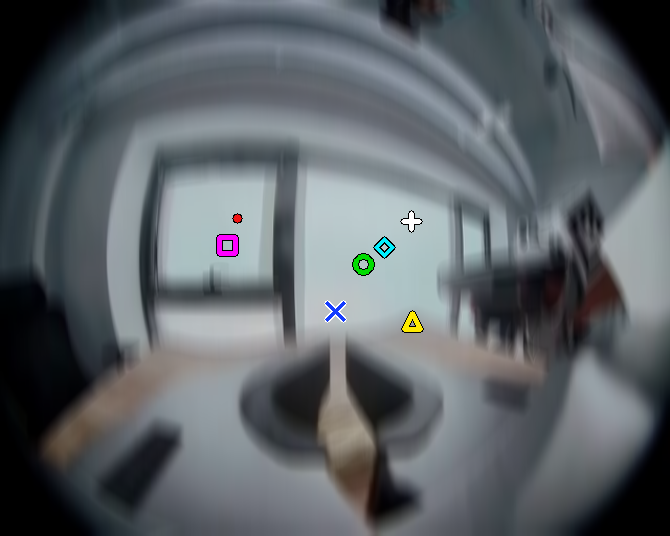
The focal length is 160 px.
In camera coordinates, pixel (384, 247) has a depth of 1171 mm.
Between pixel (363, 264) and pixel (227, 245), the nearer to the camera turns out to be pixel (227, 245).
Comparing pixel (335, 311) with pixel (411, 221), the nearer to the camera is pixel (335, 311).
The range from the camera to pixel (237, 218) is 841 mm.
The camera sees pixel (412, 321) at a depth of 804 mm.
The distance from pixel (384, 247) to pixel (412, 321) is 589 mm.
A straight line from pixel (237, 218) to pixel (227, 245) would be 175 mm long.
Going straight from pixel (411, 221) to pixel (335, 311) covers 982 mm.
